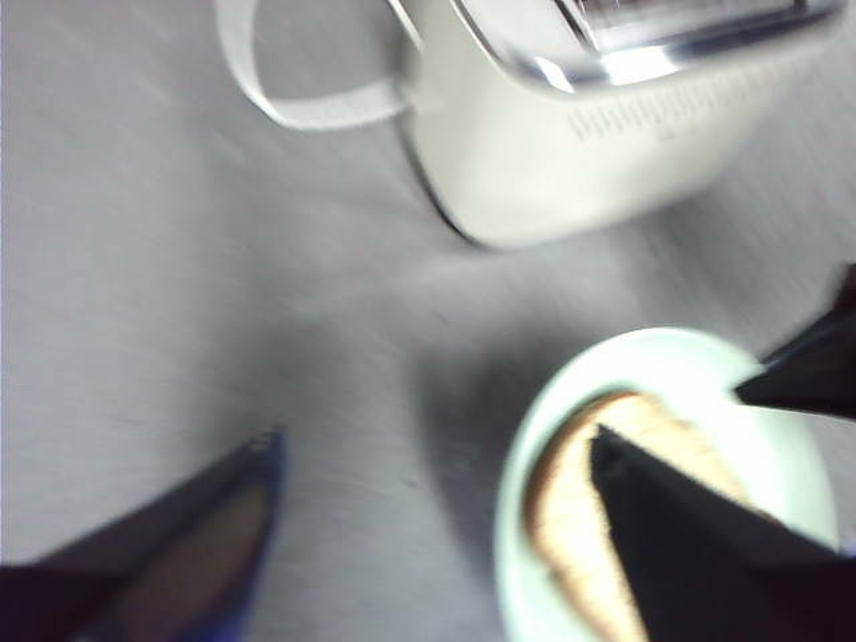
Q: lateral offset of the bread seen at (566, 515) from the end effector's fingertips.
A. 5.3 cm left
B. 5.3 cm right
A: B
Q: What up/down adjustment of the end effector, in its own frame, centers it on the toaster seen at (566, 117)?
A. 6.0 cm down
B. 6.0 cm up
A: B
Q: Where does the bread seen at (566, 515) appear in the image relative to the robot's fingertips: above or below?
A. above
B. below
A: B
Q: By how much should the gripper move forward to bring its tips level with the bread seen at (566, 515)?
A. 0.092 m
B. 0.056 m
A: A
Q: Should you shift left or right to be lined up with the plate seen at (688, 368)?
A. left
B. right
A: B
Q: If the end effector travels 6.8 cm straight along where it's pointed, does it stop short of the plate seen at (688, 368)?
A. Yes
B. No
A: A
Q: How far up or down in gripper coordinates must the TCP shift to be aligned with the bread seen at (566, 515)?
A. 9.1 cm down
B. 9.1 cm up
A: A
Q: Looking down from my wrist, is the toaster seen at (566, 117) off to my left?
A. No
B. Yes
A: A
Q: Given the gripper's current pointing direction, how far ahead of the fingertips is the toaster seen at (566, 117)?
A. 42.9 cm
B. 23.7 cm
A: B
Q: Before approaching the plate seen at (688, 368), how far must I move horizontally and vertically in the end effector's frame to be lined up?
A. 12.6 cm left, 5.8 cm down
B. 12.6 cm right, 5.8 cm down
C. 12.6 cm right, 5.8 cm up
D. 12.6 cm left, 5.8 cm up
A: B
